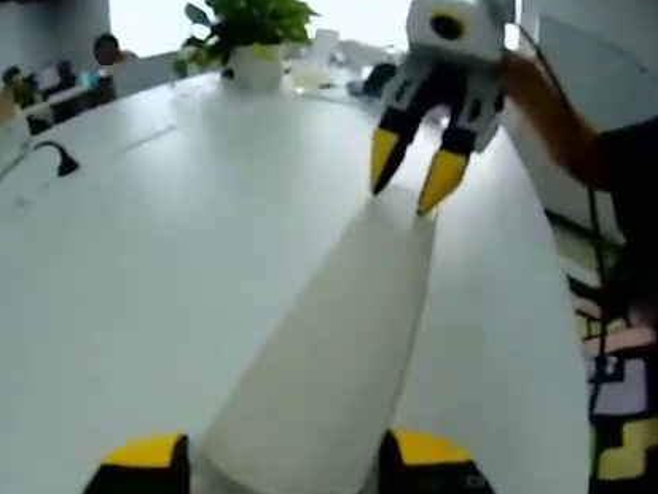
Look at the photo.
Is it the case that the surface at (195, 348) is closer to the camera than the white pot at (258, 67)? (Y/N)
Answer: Y
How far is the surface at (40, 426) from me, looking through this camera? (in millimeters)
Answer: Somewhere near 98 millimeters.
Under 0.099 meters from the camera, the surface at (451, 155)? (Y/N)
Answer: N
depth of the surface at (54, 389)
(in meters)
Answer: I'd estimate 0.12 meters.
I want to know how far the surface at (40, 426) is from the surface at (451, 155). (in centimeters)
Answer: Approximately 29 centimeters.
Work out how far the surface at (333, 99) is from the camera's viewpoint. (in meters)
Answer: Maybe 0.71 meters.
